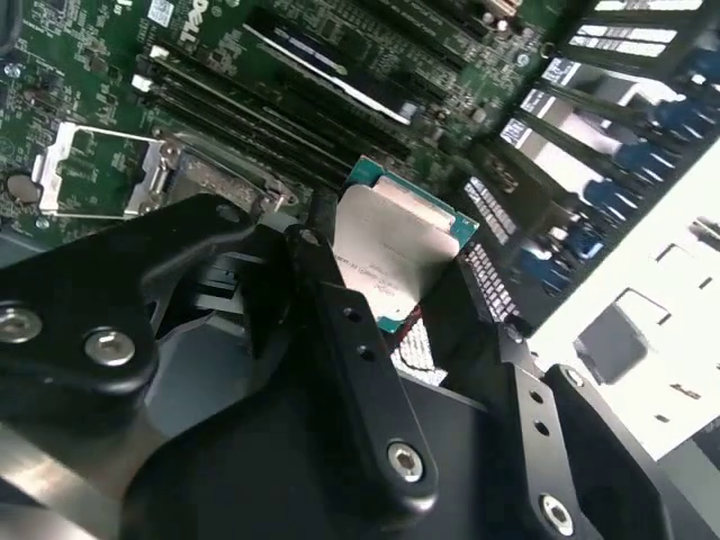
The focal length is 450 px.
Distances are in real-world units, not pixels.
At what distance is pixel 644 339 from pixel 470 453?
0.212 metres

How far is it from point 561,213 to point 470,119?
0.368 ft

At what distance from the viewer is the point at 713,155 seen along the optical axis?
0.150 m

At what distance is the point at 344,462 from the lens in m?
0.063

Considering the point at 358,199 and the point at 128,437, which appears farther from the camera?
the point at 358,199

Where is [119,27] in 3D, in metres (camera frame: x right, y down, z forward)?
(-0.139, -0.140, 0.256)

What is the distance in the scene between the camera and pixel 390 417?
6.7cm

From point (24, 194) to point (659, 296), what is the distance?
486mm

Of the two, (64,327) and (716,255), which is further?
(716,255)

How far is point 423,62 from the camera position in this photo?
0.271m

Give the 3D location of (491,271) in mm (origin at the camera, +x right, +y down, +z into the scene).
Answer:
(78, 2, 263)

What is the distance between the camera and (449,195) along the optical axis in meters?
0.315

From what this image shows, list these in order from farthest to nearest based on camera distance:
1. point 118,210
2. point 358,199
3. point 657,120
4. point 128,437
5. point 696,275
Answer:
point 696,275 > point 118,210 > point 657,120 > point 358,199 > point 128,437

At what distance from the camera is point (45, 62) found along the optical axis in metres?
0.264

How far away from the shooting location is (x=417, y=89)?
278 mm

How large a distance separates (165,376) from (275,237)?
22.5cm

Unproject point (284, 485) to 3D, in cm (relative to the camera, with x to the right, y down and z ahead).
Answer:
(-1.0, 3.0, 6.0)

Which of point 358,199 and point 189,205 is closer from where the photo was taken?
point 189,205

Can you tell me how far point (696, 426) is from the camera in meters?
0.479

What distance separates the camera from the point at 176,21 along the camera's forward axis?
0.256 metres

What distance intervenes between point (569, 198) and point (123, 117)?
26.7cm

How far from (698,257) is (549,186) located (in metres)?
0.237

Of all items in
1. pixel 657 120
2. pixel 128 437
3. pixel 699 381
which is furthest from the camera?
pixel 699 381
